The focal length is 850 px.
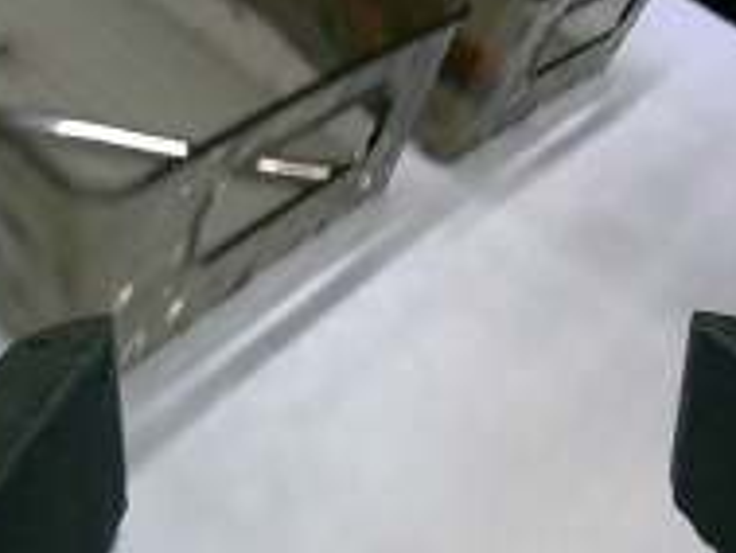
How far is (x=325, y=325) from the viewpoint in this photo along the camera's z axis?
0.266m

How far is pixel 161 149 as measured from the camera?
0.959 feet

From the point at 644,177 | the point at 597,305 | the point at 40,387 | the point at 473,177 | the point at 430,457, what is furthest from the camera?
the point at 644,177

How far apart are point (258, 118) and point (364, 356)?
0.092m

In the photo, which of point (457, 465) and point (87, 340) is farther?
point (457, 465)

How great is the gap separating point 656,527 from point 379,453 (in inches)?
3.42

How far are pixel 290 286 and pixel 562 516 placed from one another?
10.8 cm

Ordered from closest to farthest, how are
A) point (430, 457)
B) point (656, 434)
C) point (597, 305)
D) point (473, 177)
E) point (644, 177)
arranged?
point (430, 457)
point (656, 434)
point (597, 305)
point (473, 177)
point (644, 177)

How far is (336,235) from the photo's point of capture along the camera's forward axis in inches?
11.58

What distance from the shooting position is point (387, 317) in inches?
10.89

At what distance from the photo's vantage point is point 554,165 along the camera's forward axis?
14.36 inches

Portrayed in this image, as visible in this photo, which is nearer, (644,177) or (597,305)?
(597,305)

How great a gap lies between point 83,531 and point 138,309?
0.422ft

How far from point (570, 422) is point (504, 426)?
0.079 ft

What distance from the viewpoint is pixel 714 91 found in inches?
17.88

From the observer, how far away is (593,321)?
0.306 m

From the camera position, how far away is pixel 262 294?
266mm

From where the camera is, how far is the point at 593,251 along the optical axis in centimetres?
33.4

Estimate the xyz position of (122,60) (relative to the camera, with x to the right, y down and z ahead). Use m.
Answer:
(-0.093, -0.082, 0.320)

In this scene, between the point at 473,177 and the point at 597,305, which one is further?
the point at 473,177

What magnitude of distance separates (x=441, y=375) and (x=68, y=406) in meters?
0.194

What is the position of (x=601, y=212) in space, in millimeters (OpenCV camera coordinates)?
(95, -26, 352)

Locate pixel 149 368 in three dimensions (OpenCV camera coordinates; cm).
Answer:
(-6.1, 2.6, 23.5)
